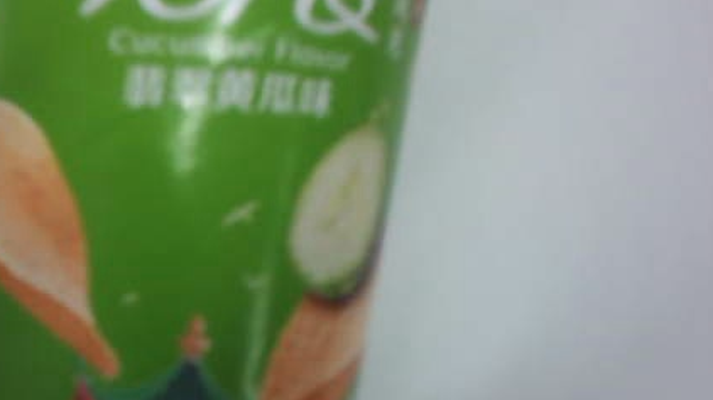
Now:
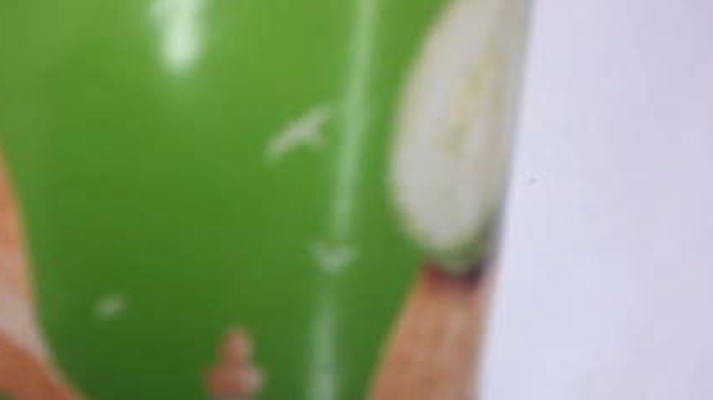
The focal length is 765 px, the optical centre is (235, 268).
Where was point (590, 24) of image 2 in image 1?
out of view
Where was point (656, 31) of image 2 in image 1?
out of view
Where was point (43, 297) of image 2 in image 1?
moved
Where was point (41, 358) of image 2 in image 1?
moved
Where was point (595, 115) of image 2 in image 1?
out of view
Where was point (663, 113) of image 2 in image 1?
out of view
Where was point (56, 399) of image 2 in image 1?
moved
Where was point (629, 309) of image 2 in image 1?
out of view
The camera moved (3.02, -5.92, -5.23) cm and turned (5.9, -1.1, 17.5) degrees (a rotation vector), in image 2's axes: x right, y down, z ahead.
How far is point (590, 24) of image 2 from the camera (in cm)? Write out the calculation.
Same point in image 1: out of view, so can't triangulate
Estimated depth: about 20.7 cm
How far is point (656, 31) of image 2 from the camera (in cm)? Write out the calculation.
Same point in image 1: out of view, so can't triangulate
Estimated depth: about 20.7 cm
